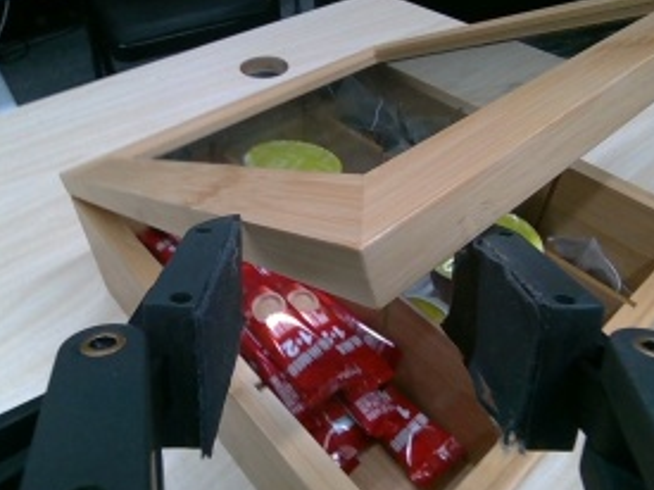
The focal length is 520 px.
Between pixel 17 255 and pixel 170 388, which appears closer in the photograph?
pixel 170 388

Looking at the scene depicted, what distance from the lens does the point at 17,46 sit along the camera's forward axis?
6.339 feet

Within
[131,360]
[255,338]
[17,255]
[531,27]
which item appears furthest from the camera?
[17,255]

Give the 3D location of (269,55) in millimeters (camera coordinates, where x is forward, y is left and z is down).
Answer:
(539, 61, -200)

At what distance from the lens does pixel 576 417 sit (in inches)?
2.98

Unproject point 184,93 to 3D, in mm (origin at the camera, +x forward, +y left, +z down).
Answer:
(478, 135, -142)

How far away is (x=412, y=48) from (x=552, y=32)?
4.28 inches

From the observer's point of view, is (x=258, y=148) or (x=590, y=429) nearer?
(x=590, y=429)

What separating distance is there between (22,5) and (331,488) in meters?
2.397

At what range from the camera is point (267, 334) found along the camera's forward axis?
221 mm

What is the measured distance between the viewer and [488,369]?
0.286ft

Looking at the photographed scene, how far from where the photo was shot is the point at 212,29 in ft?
3.804

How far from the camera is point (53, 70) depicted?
180.6cm

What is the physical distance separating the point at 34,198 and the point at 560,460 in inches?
14.49

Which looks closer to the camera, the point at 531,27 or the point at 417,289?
the point at 417,289

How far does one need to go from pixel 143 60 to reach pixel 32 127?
76.9 cm

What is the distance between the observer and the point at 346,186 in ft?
0.324

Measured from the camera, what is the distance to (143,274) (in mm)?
219

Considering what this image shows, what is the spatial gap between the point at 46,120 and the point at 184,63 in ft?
0.497

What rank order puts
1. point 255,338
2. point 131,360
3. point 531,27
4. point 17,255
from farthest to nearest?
point 17,255 > point 531,27 > point 255,338 > point 131,360

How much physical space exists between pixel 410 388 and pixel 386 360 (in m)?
0.019

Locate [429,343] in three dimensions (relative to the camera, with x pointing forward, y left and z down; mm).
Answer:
(213, -41, 40)

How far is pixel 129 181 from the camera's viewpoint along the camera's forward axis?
0.188 metres
